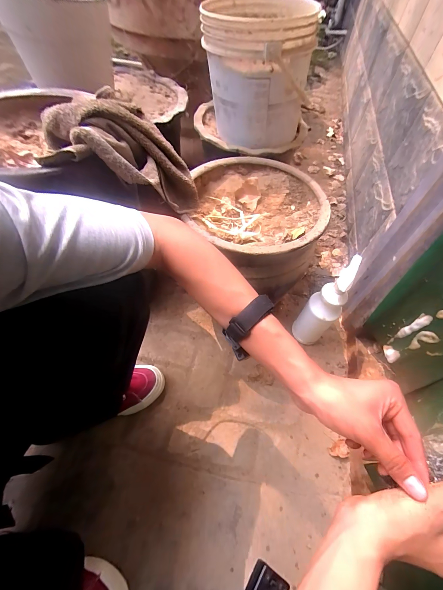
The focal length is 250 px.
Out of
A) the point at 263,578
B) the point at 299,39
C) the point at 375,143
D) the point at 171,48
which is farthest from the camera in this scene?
the point at 375,143

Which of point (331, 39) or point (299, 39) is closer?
point (299, 39)

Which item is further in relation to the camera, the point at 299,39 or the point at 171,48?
the point at 171,48

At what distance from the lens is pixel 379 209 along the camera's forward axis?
2.339 feet

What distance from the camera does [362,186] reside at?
0.907m

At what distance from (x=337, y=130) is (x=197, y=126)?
1.117m

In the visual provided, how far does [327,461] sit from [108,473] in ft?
1.580

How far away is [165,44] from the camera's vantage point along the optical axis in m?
0.741

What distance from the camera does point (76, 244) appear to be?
22.7 centimetres

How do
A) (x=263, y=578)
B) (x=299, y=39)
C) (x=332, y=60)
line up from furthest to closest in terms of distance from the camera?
1. (x=332, y=60)
2. (x=299, y=39)
3. (x=263, y=578)

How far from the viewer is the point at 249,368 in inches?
26.32

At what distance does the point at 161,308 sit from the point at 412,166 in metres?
0.760

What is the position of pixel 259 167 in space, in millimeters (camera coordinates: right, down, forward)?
(99, -318, 643)

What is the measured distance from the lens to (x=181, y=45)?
0.730 m

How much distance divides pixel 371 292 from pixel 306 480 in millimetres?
466

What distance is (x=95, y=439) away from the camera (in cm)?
58.9

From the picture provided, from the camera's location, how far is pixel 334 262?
88.1 centimetres

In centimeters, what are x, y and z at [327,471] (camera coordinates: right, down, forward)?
(24.2, 40.2, 53.6)

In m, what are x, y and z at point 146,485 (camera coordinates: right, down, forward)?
(-0.154, 0.405, 0.540)

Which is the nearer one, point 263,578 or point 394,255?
point 263,578

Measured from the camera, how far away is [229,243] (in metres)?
0.470

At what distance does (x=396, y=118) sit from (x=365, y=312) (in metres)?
0.596

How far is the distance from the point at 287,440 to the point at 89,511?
42.9 cm
